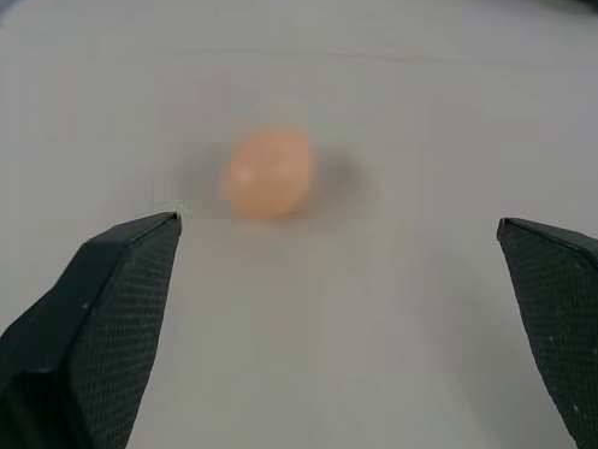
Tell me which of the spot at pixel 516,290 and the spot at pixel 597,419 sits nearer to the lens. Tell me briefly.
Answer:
Looks like the spot at pixel 597,419.
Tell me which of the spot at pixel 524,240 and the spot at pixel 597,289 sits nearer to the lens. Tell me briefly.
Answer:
Looks like the spot at pixel 597,289.
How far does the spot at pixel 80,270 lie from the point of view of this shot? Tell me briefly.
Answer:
Close to 7.0cm.
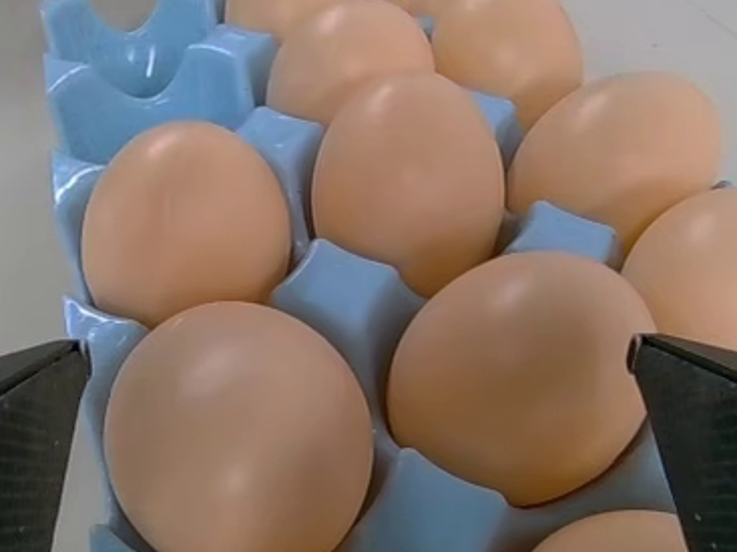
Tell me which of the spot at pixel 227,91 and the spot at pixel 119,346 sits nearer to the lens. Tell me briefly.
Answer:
Looks like the spot at pixel 119,346.
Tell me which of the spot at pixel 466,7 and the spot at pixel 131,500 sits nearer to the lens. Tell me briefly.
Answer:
Looks like the spot at pixel 131,500.
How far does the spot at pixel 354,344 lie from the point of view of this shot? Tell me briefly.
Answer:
Close to 13.9cm.
